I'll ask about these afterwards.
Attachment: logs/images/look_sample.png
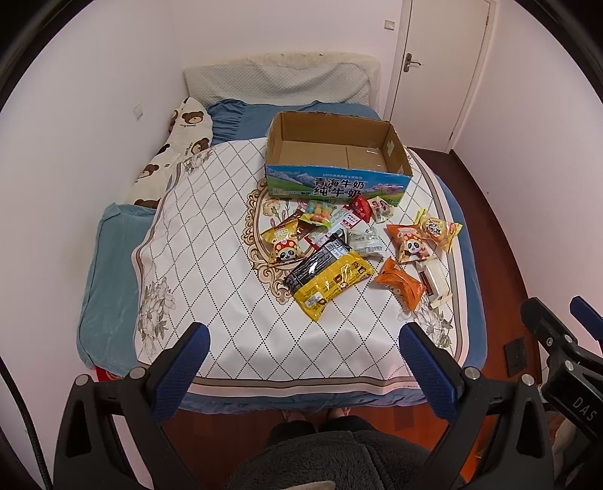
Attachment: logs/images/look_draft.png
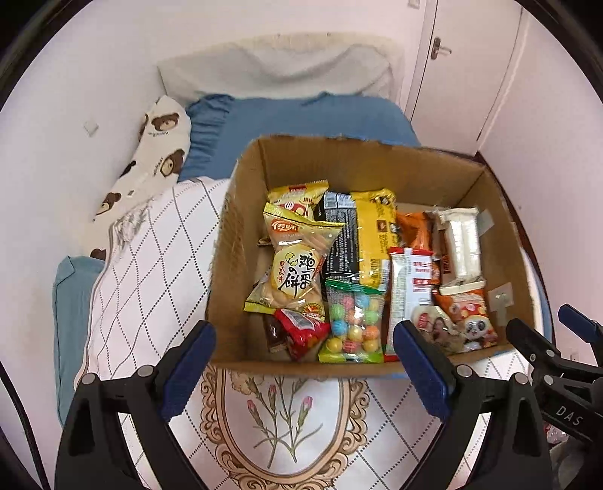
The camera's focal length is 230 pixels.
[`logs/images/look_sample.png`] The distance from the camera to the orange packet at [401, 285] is 15.9 in.
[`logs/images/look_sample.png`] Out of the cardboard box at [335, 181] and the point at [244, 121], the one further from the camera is the point at [244, 121].
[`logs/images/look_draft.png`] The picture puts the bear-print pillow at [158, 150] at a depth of 34.2 in.
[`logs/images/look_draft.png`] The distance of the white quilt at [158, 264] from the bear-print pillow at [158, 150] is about 35.6 in.
